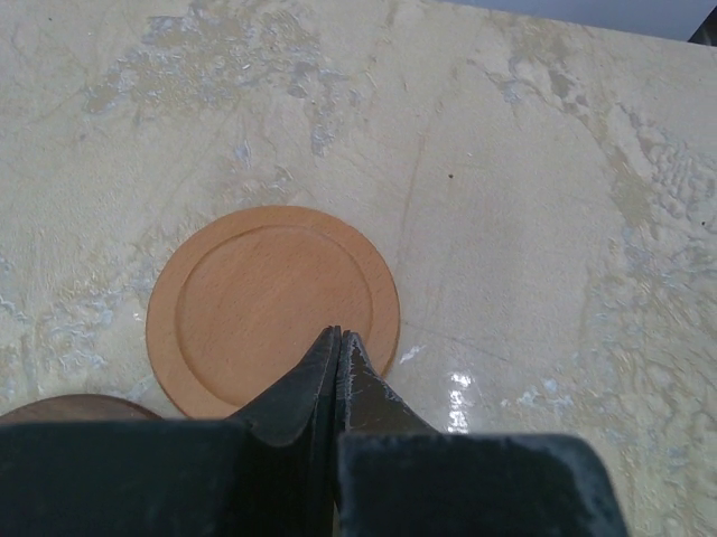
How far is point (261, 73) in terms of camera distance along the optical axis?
8.52 inches

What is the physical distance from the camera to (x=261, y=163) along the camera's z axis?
193 millimetres

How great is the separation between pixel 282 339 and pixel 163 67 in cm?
15.5

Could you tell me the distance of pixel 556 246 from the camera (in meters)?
0.186

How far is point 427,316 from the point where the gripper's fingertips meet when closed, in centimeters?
3.9

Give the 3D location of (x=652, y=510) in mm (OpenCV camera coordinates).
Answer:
(96, 80, 145)

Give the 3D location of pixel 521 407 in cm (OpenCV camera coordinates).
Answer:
(5.6, 4.9, 15.6)

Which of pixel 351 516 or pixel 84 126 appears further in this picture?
pixel 84 126

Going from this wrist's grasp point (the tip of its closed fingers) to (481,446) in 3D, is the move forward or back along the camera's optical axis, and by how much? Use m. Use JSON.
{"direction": "back", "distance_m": 0.115}

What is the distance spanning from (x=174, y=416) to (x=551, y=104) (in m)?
0.223

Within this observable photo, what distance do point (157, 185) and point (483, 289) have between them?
0.143 m

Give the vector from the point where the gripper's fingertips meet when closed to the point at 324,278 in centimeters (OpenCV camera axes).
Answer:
(-0.7, -2.2, 1.6)

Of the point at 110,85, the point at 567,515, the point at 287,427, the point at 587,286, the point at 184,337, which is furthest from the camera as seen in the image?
the point at 110,85

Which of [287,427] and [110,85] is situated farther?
[110,85]

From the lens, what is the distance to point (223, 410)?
0.461ft

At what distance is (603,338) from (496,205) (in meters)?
0.070

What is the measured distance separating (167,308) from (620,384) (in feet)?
0.554

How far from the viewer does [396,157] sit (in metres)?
0.200

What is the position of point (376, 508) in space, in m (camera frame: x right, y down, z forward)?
(0.001, 0.016, 0.030)

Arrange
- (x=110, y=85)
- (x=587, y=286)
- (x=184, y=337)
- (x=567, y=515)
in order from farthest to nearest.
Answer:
(x=110, y=85) → (x=587, y=286) → (x=184, y=337) → (x=567, y=515)

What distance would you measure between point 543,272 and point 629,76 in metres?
0.140

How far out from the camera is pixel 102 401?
5.56 inches

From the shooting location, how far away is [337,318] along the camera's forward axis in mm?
159

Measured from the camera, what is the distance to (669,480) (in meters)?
0.150

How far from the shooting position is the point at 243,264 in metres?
0.164

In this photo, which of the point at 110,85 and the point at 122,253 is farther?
the point at 110,85

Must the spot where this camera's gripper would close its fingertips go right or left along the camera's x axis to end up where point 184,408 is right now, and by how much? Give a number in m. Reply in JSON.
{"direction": "left", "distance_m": 0.050}
